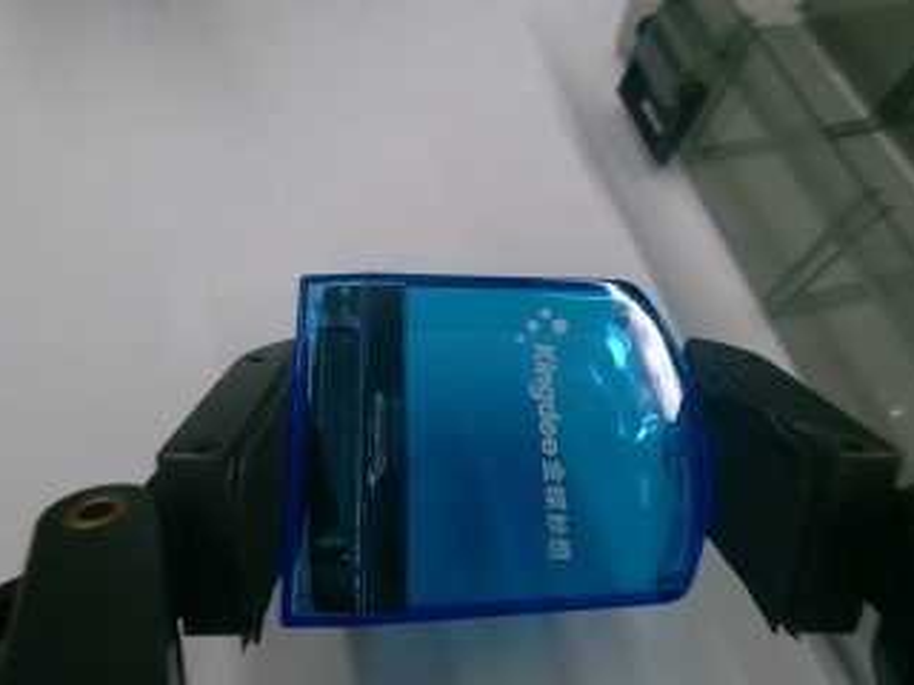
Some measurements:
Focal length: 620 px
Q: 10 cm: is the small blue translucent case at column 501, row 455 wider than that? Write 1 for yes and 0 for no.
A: 0
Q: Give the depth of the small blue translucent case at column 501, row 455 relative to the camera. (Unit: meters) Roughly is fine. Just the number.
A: 0.08
